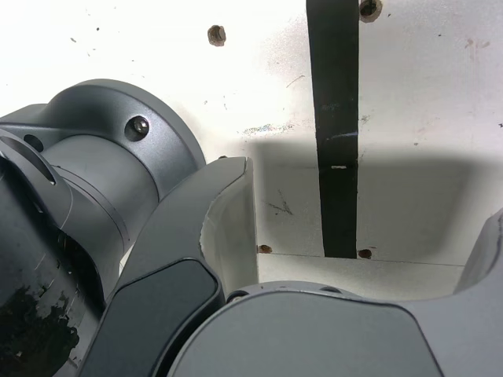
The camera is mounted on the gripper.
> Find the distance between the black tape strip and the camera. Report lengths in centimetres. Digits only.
12.4
